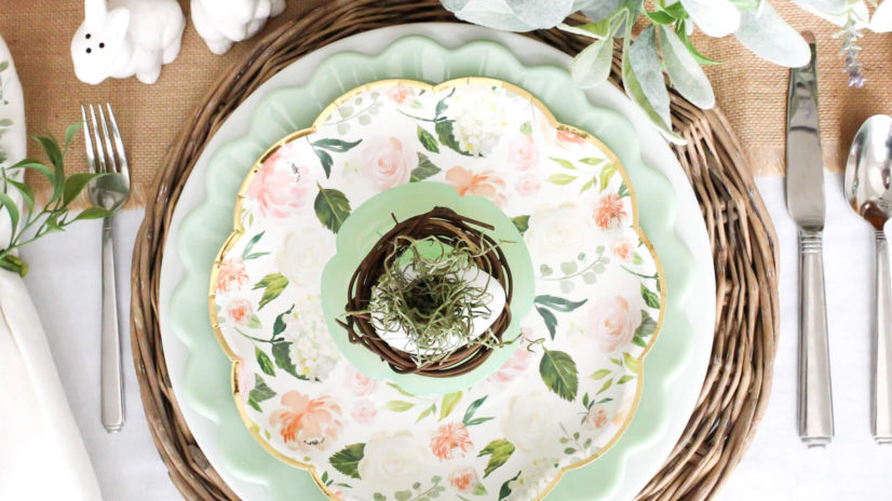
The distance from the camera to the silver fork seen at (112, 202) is 26.3 inches.
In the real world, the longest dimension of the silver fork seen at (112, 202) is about 7.3 inches.
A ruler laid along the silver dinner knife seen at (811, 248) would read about 9.1 inches.
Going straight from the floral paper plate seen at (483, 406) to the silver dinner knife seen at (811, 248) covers 8.1 inches.
